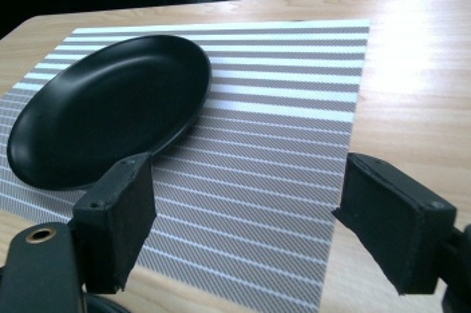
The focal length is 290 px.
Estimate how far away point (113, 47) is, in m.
0.350
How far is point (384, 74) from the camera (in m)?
0.252
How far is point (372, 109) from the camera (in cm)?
23.2
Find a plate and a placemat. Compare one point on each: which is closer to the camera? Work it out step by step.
Plate: at (117, 106), depth ≈ 31.3 cm
Placemat: at (249, 173), depth ≈ 22.4 cm
Depths: 22.4 < 31.3
Closer to the camera: placemat
